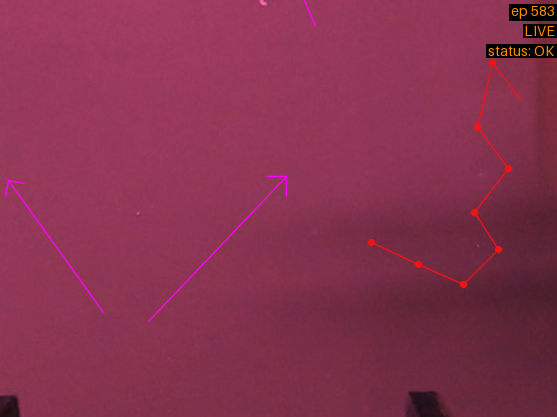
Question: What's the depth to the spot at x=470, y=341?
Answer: Somewhere near 24.7 inches.

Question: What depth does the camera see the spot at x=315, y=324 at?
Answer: Roughly 24.5 inches.

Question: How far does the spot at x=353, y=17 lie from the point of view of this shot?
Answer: The camera is 21.8 inches from the spot at x=353, y=17.

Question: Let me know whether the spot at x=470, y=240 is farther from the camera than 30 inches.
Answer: No

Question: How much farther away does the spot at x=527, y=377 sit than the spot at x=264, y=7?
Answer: That's about 3.4 inches.

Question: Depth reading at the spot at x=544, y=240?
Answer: About 23.8 inches from the camera.

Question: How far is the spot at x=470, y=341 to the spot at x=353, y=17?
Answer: It's about 12.5 inches.

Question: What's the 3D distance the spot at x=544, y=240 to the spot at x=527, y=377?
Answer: Close to 5.3 inches.

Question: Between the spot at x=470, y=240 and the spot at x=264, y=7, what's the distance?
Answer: Straight line: 10.9 inches.

